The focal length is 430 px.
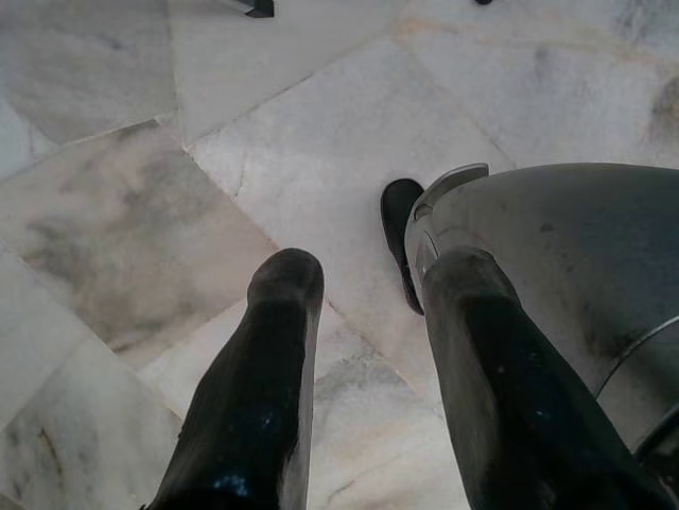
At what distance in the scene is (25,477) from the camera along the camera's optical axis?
0.664 m

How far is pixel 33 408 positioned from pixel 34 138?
0.402 meters

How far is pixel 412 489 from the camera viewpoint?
640 millimetres

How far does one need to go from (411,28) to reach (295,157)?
22.3 cm

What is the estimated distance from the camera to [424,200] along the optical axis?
1.250 ft

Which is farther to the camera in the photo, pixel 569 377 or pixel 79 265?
pixel 79 265

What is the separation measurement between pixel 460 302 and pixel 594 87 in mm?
603

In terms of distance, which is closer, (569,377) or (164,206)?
(569,377)

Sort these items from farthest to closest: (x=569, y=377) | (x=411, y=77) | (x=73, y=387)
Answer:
1. (x=73, y=387)
2. (x=411, y=77)
3. (x=569, y=377)

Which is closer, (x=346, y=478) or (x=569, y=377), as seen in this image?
(x=569, y=377)

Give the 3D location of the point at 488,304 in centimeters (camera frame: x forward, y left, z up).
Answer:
(7.6, -2.6, -0.8)

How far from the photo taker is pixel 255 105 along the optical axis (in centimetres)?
56.4

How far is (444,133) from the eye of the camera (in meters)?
0.562

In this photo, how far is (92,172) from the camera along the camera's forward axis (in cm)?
58.5

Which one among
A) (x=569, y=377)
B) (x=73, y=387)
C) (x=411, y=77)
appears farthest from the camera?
(x=73, y=387)

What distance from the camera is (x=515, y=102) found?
55.2 cm

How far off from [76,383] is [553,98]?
30.93 inches

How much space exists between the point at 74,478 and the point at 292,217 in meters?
0.535

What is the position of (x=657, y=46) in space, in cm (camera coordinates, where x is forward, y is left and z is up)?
(53.5, -39.9, 27.4)

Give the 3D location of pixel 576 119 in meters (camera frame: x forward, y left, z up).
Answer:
(0.553, -0.307, 0.186)

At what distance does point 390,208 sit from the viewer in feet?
1.837

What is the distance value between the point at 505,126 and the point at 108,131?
1.754ft

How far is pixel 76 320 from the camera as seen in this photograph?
0.619 metres
